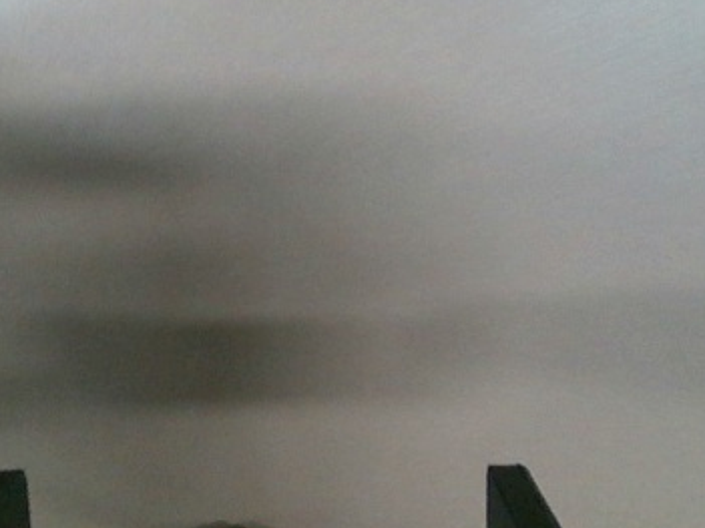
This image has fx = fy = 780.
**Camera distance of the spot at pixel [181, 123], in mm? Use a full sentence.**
The range from the camera to the spot at pixel [181, 123] is 281 millimeters.

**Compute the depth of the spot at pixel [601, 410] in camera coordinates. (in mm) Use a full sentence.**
The estimated depth of the spot at pixel [601, 410] from the camera is 290 millimeters.

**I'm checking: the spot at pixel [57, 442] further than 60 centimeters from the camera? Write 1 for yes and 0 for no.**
0

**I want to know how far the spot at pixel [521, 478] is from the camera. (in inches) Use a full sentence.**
From where the picture was taken, the spot at pixel [521, 478] is about 5.7 inches away.

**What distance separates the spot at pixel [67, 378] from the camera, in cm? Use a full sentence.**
The depth of the spot at pixel [67, 378] is 31.4 centimeters.

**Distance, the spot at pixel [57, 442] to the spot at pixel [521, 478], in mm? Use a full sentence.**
The spot at pixel [521, 478] lies at a distance from the spot at pixel [57, 442] of about 237 millimeters.

